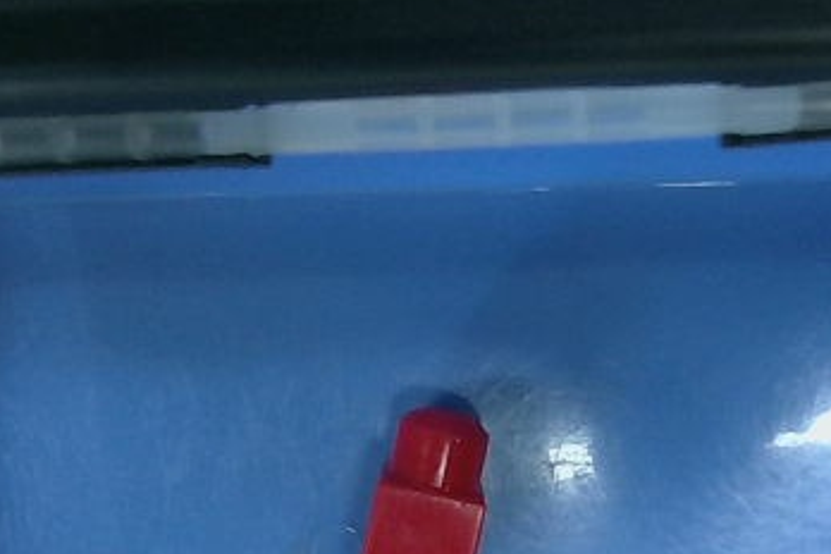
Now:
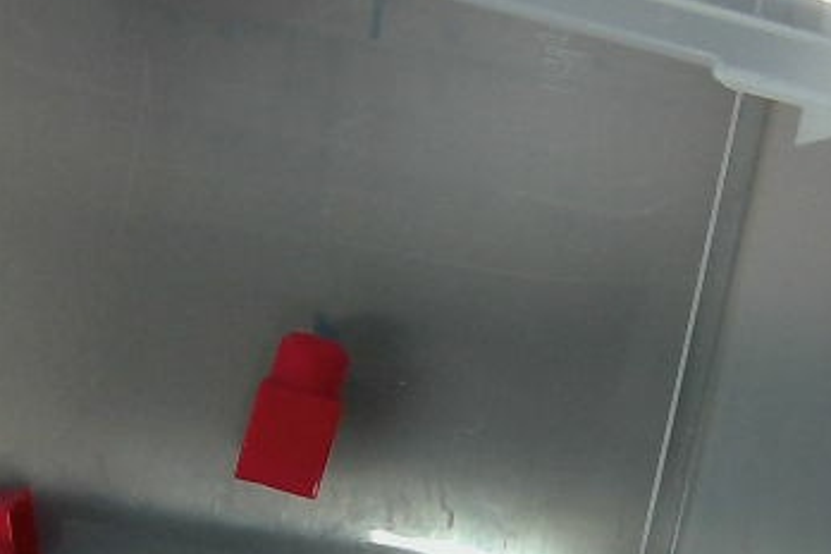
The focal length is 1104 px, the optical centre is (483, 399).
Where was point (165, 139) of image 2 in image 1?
out of view
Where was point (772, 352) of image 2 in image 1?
out of view
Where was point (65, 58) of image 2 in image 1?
out of view
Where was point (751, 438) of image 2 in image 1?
out of view
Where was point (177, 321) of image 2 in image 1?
out of view
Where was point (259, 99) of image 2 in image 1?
out of view
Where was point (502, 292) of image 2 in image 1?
out of view
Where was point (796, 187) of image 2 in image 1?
out of view
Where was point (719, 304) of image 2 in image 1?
out of view
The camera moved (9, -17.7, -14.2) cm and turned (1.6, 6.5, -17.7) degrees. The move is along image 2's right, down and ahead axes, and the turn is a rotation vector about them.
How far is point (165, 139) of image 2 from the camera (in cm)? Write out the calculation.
Same point in image 1: out of view, so can't triangulate
Depth ~ 41.7 cm
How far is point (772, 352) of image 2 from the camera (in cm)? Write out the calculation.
Same point in image 1: out of view, so can't triangulate
Depth ~ 45.4 cm
